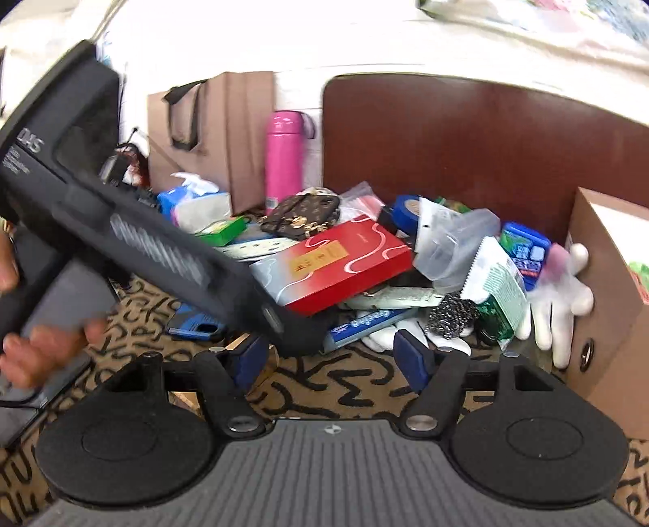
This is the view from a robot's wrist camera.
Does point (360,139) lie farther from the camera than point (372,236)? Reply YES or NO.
YES
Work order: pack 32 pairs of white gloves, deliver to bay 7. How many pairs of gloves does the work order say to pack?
32 pairs
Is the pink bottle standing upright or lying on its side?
Standing upright
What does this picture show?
A black gripper is held over a cluttered pile of household items, including a red box, white gloves, a pink bottle and a brown bag, on a patterned cloth.
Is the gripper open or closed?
Open
